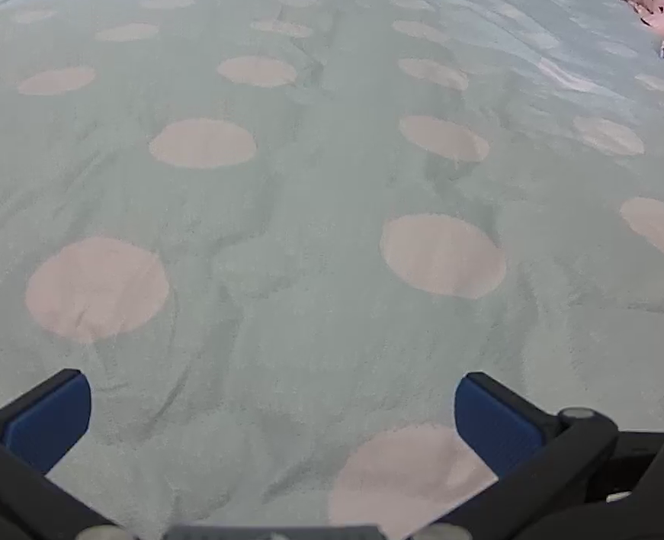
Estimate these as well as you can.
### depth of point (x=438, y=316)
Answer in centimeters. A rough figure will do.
25

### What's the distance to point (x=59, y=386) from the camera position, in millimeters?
110

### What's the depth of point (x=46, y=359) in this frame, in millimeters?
207

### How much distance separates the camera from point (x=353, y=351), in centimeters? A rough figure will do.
23

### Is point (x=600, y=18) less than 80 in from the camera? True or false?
True.

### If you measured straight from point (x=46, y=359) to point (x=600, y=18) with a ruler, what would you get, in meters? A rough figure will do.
1.01

